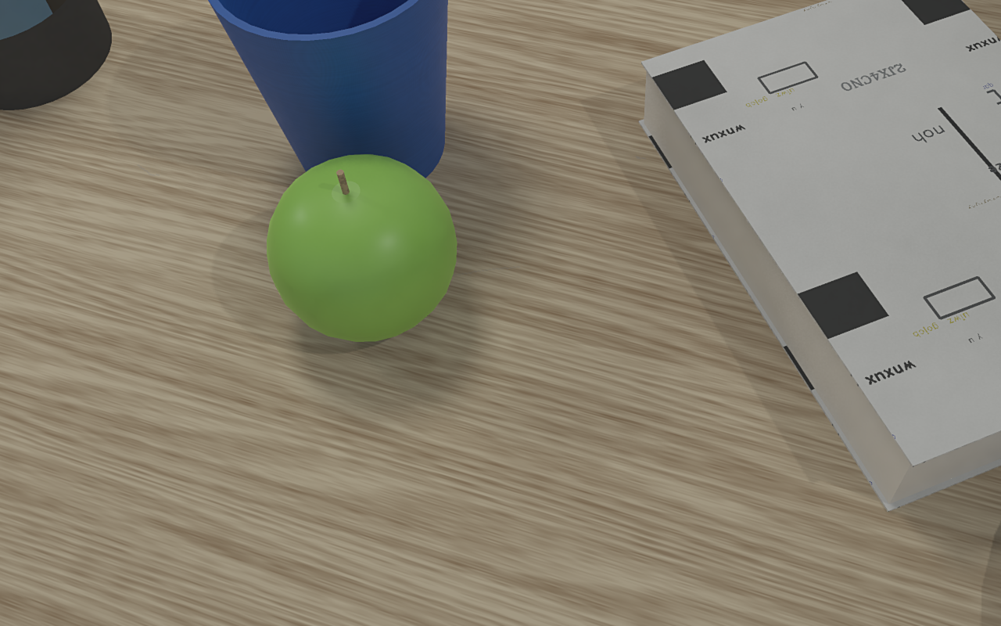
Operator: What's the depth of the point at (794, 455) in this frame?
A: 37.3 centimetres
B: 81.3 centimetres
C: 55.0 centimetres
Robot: A
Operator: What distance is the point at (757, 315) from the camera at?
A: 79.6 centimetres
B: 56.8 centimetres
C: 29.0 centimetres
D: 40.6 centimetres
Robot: D
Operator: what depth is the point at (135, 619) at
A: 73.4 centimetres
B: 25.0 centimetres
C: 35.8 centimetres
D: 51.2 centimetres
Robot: C
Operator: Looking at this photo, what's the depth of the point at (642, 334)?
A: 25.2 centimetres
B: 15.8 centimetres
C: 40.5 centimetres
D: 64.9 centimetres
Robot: C
